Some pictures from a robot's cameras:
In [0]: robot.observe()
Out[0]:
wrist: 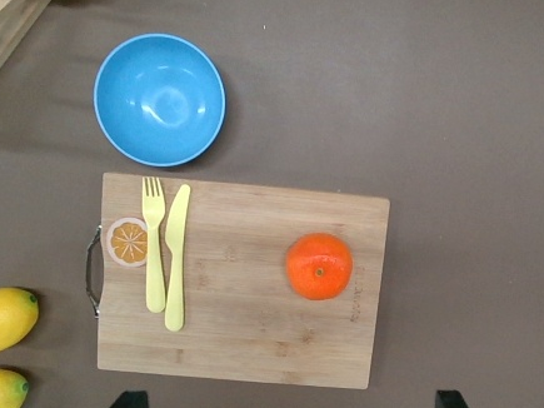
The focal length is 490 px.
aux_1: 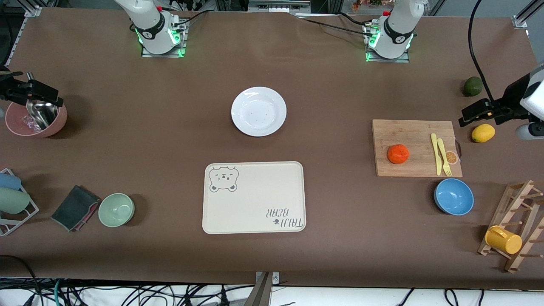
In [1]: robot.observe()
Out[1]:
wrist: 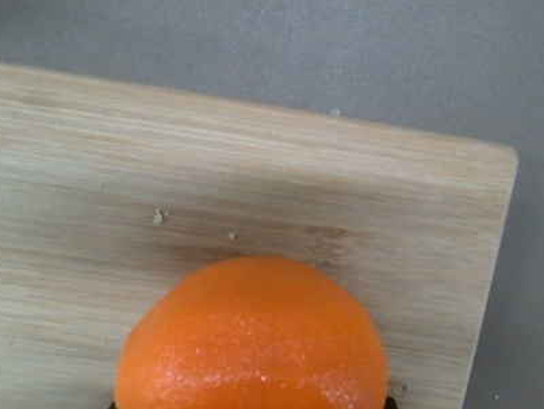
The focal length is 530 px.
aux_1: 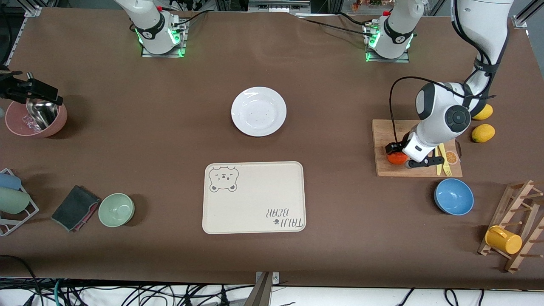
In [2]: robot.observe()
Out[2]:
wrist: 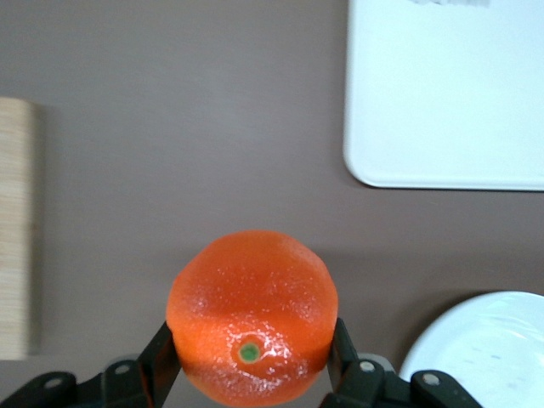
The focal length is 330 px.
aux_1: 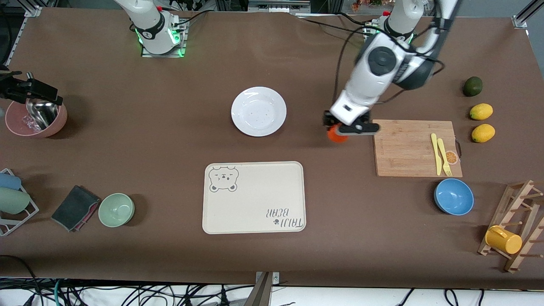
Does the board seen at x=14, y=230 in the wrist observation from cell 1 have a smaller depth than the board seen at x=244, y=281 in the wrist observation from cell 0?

Yes

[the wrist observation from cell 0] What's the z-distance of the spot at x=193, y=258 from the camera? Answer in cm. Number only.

57.4

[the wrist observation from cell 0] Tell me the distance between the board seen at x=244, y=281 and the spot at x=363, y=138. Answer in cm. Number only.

21.7

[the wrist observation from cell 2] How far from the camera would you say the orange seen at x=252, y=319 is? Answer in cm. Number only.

12.6

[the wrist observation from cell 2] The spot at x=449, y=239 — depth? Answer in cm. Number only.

34.3

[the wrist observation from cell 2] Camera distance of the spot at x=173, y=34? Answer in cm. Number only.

30.5

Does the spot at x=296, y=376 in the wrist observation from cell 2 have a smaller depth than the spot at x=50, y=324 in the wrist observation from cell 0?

Yes

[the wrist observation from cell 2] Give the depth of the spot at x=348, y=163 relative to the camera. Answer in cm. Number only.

32.5

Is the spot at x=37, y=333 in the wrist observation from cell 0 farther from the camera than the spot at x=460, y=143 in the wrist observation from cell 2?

Yes

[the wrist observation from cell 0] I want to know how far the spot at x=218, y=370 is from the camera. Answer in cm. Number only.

58.9

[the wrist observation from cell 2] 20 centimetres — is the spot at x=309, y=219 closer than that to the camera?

No

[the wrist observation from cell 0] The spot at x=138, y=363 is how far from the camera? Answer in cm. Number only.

59.4

